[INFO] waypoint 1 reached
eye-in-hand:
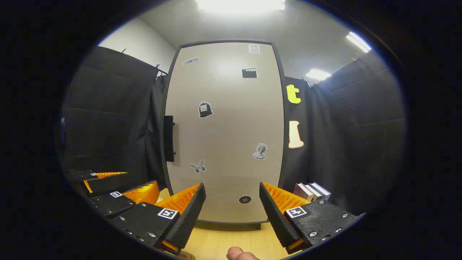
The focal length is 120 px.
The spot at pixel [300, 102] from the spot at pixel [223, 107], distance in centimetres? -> 115.5 cm
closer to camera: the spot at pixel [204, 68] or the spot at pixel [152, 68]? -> the spot at pixel [204, 68]
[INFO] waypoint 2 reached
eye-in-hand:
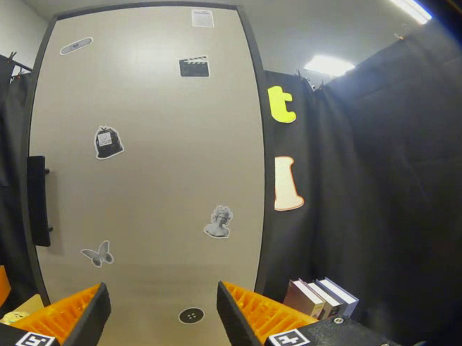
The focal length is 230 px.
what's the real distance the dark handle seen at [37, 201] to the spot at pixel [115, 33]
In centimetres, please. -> 34.5 cm
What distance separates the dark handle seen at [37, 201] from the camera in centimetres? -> 22.1 cm
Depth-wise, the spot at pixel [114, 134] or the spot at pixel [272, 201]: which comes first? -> the spot at pixel [114, 134]
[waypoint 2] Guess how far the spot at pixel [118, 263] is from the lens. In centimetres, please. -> 27.7 cm
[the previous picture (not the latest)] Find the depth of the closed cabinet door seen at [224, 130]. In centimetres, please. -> 31.5 cm
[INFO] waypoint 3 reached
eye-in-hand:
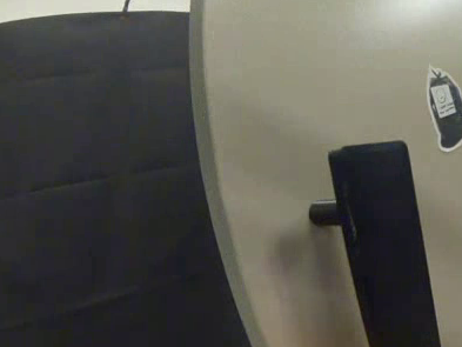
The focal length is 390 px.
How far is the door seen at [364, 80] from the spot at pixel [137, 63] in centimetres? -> 78.9 cm
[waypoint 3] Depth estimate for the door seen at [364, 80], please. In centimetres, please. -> 15.7 cm
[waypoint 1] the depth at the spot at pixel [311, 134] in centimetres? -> 89.8 cm
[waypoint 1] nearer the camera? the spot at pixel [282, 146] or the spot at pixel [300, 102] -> the spot at pixel [282, 146]
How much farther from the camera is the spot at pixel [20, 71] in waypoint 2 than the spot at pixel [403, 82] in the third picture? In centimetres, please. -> 67.7 cm
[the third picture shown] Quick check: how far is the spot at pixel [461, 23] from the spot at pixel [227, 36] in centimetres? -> 19.0 cm
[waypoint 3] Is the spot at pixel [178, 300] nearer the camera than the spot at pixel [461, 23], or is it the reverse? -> the spot at pixel [461, 23]
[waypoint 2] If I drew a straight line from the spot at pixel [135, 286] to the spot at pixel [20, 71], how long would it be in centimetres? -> 167.1 cm
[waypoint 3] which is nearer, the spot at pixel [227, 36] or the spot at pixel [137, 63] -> the spot at pixel [227, 36]
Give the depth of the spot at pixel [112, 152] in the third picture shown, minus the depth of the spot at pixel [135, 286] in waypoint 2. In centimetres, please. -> 52.4 cm
